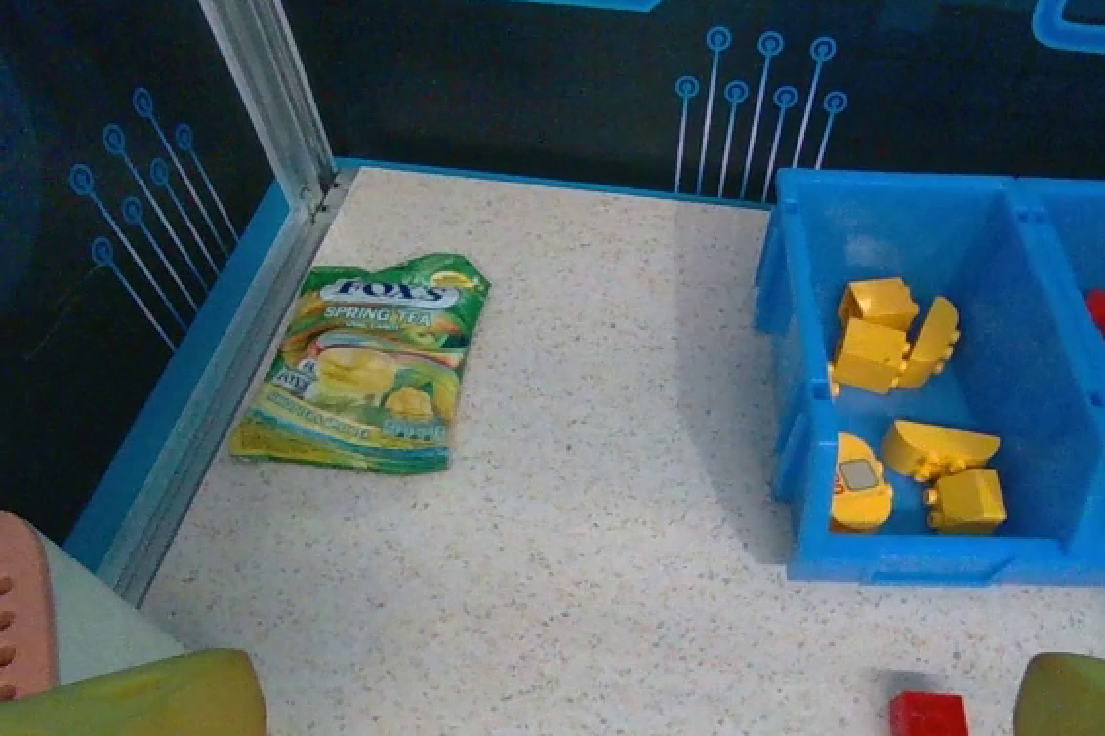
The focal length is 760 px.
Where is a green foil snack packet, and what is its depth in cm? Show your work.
Pixel: (366, 364)
Endpoints: (281, 340), (462, 382)
Apparent size = √((462 − 281)² + (382 − 340)²) = 186 px
True size ≈ 12.4 cm
Distance from the camera = focal length × true size / apparent size = 760 × 12.4 / 186 = 50.7 cm
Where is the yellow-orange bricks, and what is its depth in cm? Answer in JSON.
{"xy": [940, 449], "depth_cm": 45.4}
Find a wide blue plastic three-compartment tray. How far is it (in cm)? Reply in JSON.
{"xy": [920, 555], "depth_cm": 39.6}
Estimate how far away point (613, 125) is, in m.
0.603
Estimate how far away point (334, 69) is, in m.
0.594
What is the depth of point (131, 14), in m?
0.451
